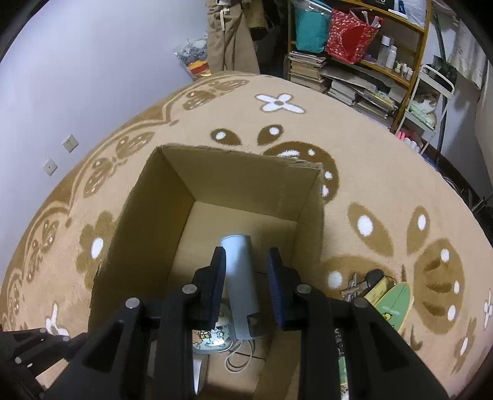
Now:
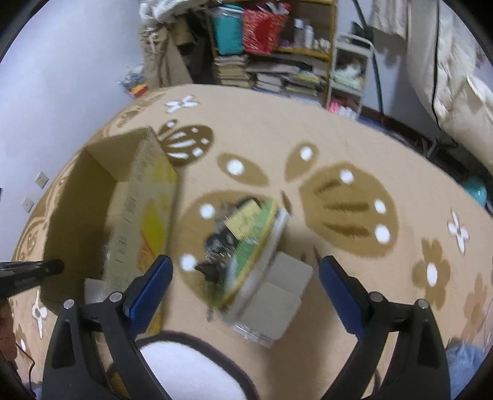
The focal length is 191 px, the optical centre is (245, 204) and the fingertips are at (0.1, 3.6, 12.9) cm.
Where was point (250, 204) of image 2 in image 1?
[381, 280]
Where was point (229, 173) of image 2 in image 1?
[359, 232]
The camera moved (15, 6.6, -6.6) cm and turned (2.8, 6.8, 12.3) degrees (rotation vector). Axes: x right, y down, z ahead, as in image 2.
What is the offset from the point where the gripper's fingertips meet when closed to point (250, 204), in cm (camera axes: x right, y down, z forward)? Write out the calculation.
Same point in image 1: (381, 280)
Lens distortion: too large to triangulate
Depth by eye ≈ 24.7 cm
Right of the camera = (x - centre x) · depth / focal length = (250 - 245) · 24.7 / 191 = 0.6 cm
Down from the camera = (y - centre y) · depth / focal length = (204 - 204) · 24.7 / 191 = 0.0 cm
Offset = (right, down, depth) - fingertips = (0.6, 0.0, 24.7) - (0.1, 3.6, 12.9) = (0.5, -3.6, 11.8) cm
Between the fingers? no
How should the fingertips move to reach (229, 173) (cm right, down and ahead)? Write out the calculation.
Same point in image 1: (359, 232)
Lens distortion: too large to triangulate
Depth by eye ≈ 28.9 cm
Right of the camera = (x - centre x) · depth / focal length = (229 - 245) · 28.9 / 191 = -2.4 cm
Down from the camera = (y - centre y) · depth / focal length = (173 - 204) · 28.9 / 191 = -4.7 cm
Offset = (right, down, depth) - fingertips = (-2.4, -4.7, 28.9) - (0.1, 3.6, 12.9) = (-2.5, -8.3, 16.0) cm
Between the fingers? no
